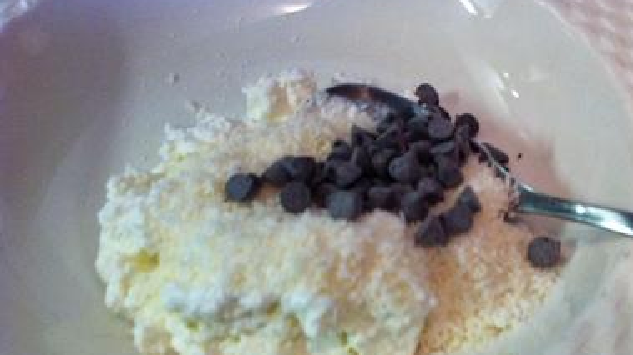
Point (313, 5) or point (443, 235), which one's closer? point (443, 235)
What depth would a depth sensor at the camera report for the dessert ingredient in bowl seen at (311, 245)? about 0.295 meters
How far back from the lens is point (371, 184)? about 0.323 meters
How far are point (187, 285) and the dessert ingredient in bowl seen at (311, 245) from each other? about 0.032 meters
